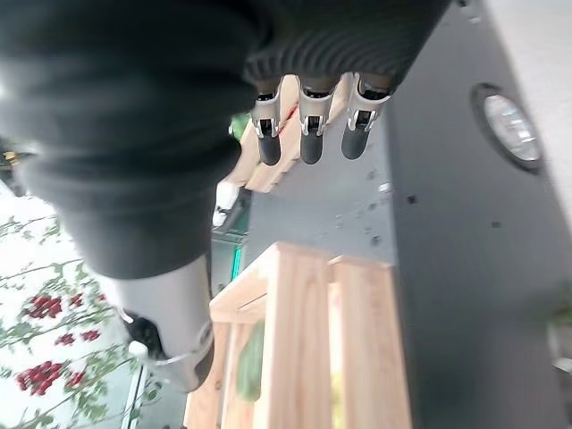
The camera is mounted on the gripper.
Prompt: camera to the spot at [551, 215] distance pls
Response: Roughly 0.530 m.

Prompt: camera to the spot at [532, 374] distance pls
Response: Roughly 0.331 m.

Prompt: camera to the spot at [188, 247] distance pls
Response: Roughly 0.068 m.

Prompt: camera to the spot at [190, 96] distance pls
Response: Roughly 0.051 m.

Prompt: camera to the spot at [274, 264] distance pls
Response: Roughly 0.239 m.

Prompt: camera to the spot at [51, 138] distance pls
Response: Roughly 0.050 m.

